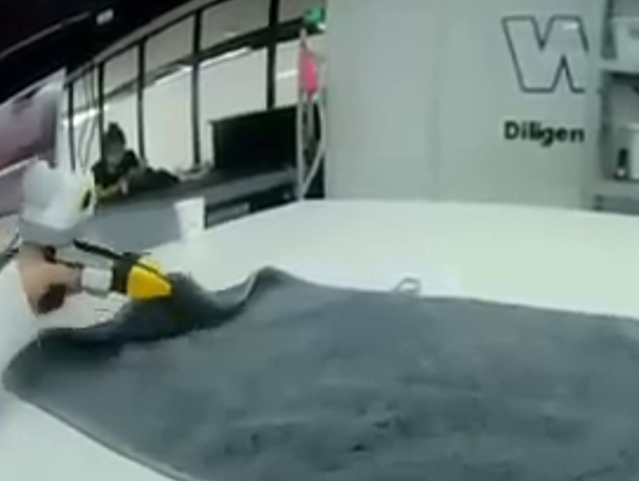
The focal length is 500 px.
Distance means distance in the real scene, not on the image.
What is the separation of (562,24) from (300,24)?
2261 mm

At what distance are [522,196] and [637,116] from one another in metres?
0.81

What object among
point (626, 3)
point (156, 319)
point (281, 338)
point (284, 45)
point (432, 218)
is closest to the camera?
point (281, 338)

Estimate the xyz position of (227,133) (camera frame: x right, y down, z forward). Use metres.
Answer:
(-0.827, -0.910, 4.162)

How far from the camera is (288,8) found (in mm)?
4019

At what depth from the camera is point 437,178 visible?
2968 mm

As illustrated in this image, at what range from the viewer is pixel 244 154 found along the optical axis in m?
4.07

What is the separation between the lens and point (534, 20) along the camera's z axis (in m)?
2.47

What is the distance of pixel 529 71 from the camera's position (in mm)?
2540

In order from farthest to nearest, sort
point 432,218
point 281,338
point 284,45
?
point 284,45 > point 432,218 > point 281,338

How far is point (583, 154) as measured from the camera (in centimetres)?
243.6

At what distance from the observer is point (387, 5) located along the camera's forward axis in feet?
9.41

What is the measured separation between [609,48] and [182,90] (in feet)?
13.17

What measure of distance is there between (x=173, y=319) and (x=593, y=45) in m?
2.60

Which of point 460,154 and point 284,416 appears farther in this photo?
point 460,154

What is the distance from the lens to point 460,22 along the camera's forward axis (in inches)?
106.38

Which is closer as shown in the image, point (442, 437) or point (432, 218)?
point (442, 437)

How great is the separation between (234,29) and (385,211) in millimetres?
3904

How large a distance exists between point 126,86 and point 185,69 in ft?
3.69

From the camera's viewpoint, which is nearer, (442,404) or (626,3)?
(442,404)

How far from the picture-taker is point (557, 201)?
8.455 feet

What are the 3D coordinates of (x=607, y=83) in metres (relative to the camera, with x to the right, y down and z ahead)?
(1.424, -0.915, 2.266)

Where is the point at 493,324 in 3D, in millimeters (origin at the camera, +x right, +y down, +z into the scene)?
(156, 75, 423)
